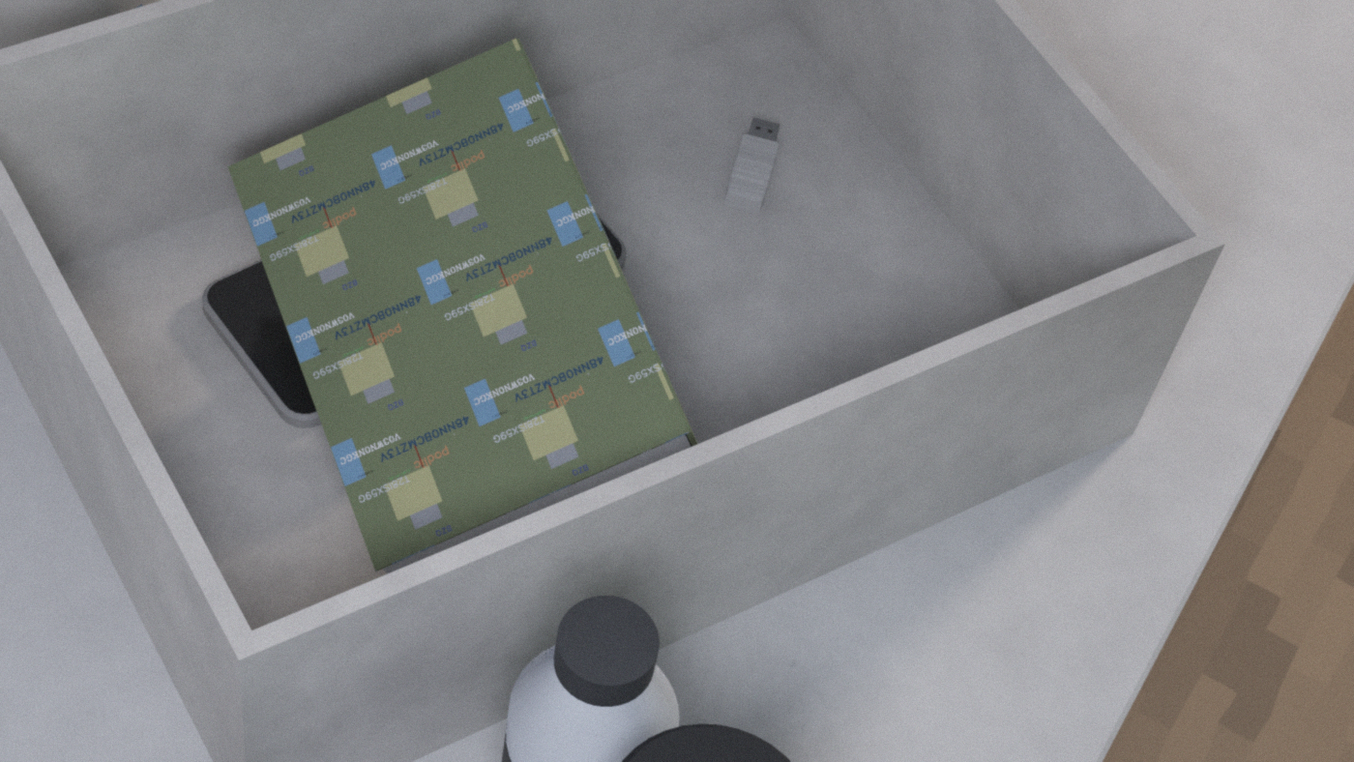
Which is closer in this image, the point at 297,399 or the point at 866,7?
the point at 297,399

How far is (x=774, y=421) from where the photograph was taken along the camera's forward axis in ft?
2.52

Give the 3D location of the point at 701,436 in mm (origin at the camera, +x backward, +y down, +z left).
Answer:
(-904, 21, -10)

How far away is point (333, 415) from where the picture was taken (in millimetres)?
819

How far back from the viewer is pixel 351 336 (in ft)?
2.72

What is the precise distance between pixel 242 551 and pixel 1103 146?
350 mm

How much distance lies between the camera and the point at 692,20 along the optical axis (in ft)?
3.31

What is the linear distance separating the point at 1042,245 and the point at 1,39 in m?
0.42

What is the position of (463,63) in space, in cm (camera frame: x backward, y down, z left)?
(-86.2, -11.7, 7.9)

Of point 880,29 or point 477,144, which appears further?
point 880,29

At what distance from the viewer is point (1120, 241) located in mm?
880

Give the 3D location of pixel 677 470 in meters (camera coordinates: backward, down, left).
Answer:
(-0.751, 0.029, 0.000)

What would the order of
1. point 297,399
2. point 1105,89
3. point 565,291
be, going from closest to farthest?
point 565,291 < point 297,399 < point 1105,89

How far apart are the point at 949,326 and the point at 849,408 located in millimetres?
182

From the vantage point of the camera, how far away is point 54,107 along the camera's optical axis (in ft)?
2.78

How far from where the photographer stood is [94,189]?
2.926ft

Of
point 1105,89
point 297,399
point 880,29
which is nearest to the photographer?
point 297,399

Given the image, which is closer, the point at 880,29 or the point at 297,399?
the point at 297,399

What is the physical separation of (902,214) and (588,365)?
22.4 centimetres

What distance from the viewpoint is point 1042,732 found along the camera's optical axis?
84.8 centimetres

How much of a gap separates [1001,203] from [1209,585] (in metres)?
1.00

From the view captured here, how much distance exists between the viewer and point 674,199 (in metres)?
0.97

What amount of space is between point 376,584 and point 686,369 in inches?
9.40
